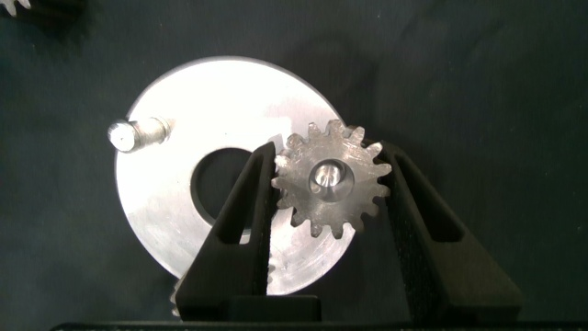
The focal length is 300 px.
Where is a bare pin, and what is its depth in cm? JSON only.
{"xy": [138, 135], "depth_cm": 13.5}
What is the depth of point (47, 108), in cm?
16.8
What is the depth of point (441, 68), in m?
0.141
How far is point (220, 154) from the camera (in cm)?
16.4
